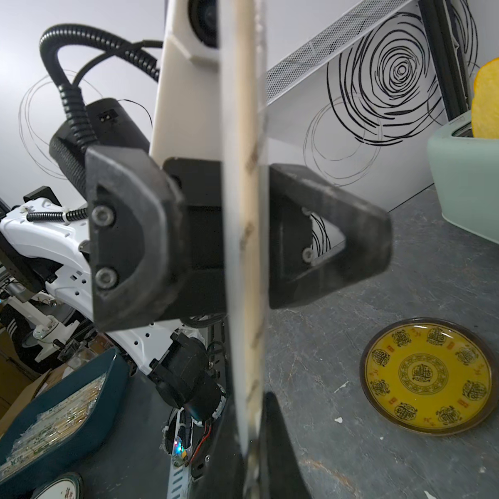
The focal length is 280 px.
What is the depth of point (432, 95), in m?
0.673
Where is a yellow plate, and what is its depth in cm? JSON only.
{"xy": [429, 375], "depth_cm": 34.8}
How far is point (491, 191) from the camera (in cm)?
38.6
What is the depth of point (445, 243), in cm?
50.7
